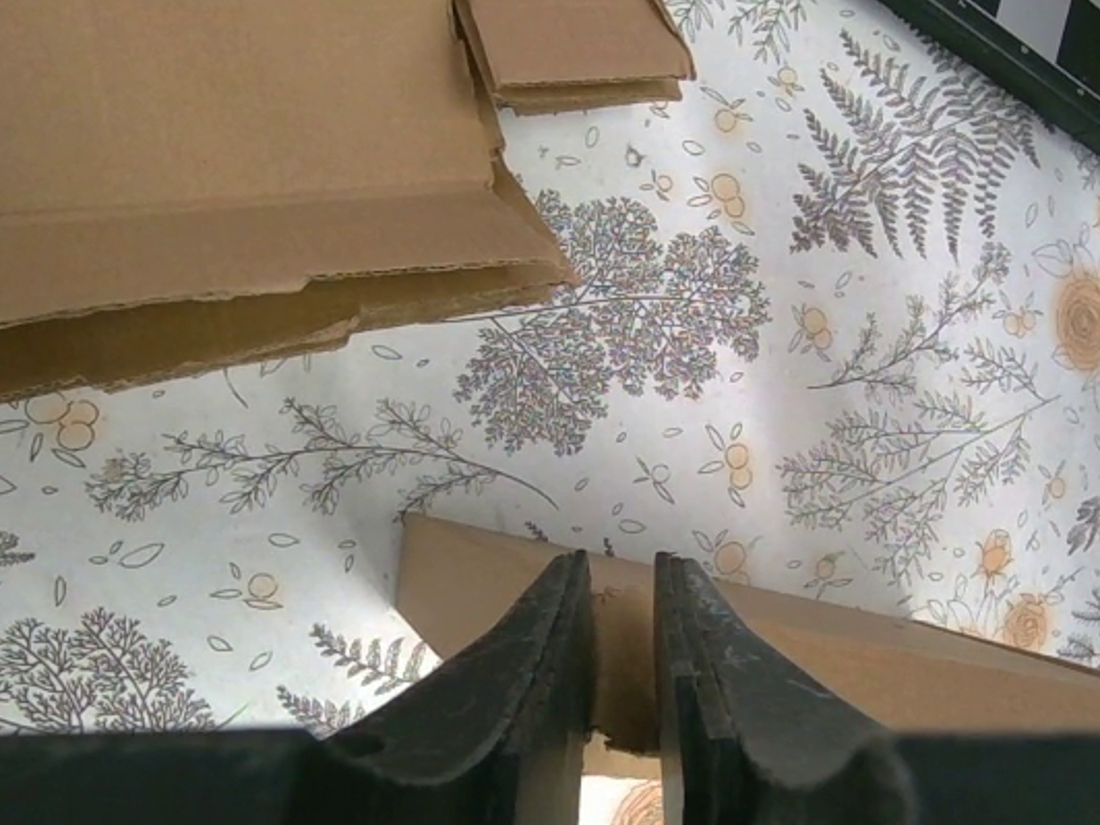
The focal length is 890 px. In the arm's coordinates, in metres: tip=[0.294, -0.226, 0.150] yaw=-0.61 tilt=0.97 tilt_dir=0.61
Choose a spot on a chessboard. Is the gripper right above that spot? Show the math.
Chessboard: at (1057, 21)
Where the gripper would land: (452, 536)
Offset right in the image ~ 0.249 m
Offset up in the image ~ 0.204 m
Image right, in the arm's axes = (cos(yaw), sin(yaw)) = (cos(-0.61), sin(-0.61)) = (0.820, -0.573)
Image up, in the arm's axes = (-sin(yaw), cos(yaw)) = (0.573, 0.820)
Move = offset right * image right + offset up * image up = 0.249 * (0.820, -0.573) + 0.204 * (0.573, 0.820) = (0.321, 0.025) m
New position = tip + move = (0.294, -0.226) + (0.321, 0.025) = (0.615, -0.201) m
Length of the move = sqrt(0.321**2 + 0.025**2) = 0.322 m
Lined up (within 0.02 m)? 0.322 >= 0.02, so no
